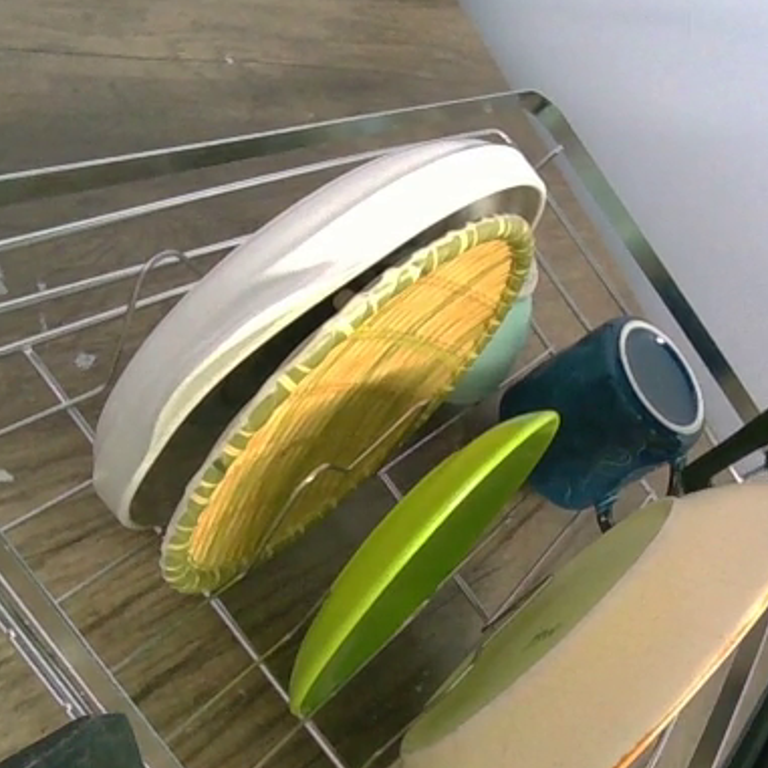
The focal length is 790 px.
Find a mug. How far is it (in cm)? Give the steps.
Pixel: (625, 394)
Endpoints: (566, 350), (640, 477)
Size in the image = √((640 - 566)² + (477 - 350)²) = 147 px
Physical size ≈ 8.0 cm
Distance = focal length × physical size / size in the image = 790 × 8.0 / 147 = 43.0 cm
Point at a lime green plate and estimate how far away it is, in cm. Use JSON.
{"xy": [432, 529], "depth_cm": 23.8}
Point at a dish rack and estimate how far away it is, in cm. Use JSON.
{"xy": [33, 347], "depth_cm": 32.0}
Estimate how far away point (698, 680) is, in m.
0.194
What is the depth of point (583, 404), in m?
0.414
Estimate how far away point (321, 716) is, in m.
0.341
